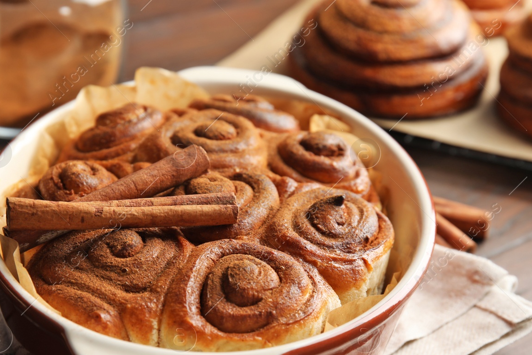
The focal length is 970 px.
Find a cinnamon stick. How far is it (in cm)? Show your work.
Pixel: (116, 216)
Endpoints: (10, 216), (237, 211)
Span in the image = √((237 − 10)² + (216 − 211)²) = 227 px
Real span ≈ 9.1 cm
Depth = focal length × real span ÷ span in the image = 970 × 9.1 ÷ 227 = 38.9 cm
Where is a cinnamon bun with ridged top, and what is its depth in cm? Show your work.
Pixel: (243, 299)
Endpoints: (164, 307), (333, 291)
Span in the image = √((333 − 164)² + (307 − 291)²) = 170 px
Real span ≈ 6.6 cm
Depth = focal length × real span ÷ span in the image = 970 × 6.6 ÷ 170 = 37.7 cm
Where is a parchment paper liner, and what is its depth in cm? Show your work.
Pixel: (161, 99)
Endpoints: (37, 147), (385, 194)
Span in the image = √((385 − 37)² + (194 − 147)²) = 351 px
Real span ≈ 17.4 cm
Depth = focal length × real span ÷ span in the image = 970 × 17.4 ÷ 351 = 48.1 cm
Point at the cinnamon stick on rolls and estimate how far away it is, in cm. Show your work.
Pixel: (132, 188)
Endpoints: (17, 241), (205, 154)
Span in the image = √((205 − 17)² + (241 − 154)²) = 207 px
Real span ≈ 8.9 cm
Depth = focal length × real span ÷ span in the image = 970 × 8.9 ÷ 207 = 41.7 cm
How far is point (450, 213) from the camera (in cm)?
53.3
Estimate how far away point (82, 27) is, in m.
0.588
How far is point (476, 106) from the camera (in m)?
0.642
